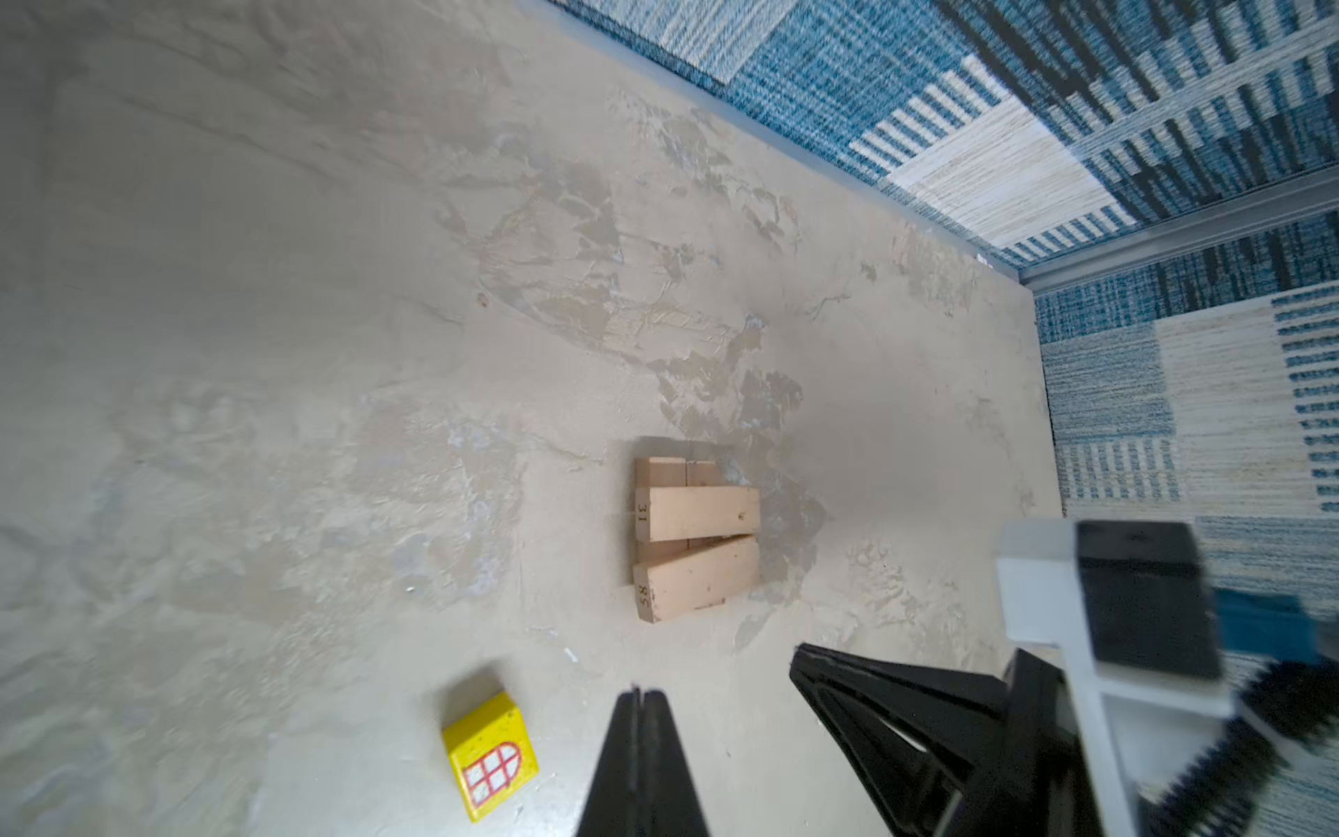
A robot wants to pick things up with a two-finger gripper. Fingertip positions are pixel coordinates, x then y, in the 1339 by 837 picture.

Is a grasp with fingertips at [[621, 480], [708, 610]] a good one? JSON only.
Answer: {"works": true}

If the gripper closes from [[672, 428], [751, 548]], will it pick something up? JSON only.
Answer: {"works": false, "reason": "slips"}

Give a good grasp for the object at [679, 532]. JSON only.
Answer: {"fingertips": [[622, 470], [634, 639]]}

